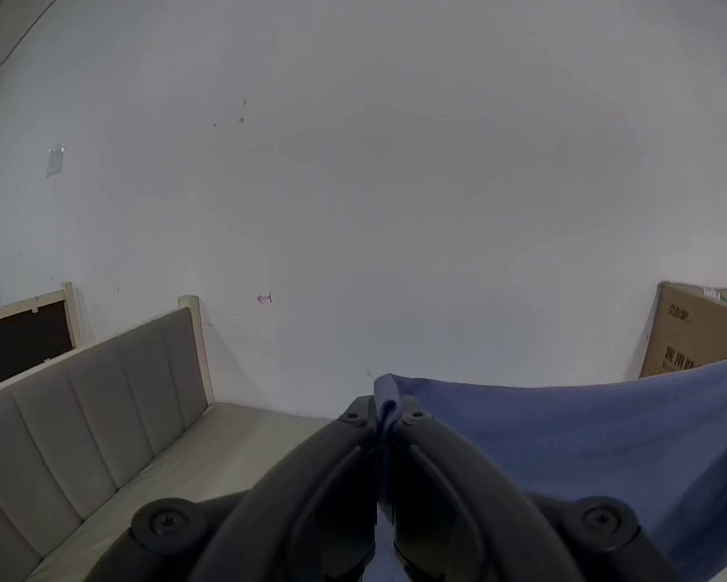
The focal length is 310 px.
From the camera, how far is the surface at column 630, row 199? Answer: Maybe 0.649 m.
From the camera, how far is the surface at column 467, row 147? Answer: Maybe 0.711 m.
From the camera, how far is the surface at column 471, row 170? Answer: Maybe 0.723 m.
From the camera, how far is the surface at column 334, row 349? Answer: Maybe 0.893 m.
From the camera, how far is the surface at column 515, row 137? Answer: Maybe 0.681 m.
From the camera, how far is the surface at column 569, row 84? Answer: Maybe 0.609 m.
